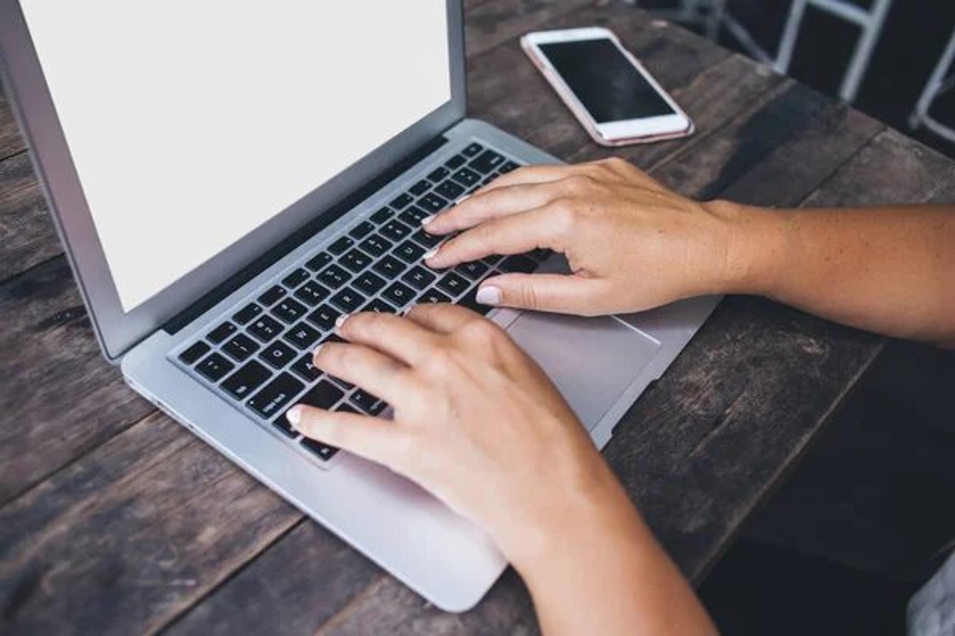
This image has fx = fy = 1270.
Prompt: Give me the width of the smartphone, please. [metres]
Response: I'd put it at 0.060m.

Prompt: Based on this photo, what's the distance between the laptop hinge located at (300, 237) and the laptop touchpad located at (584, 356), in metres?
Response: 0.182m or so.

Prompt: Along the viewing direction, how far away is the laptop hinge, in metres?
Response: Looks like 0.750m.

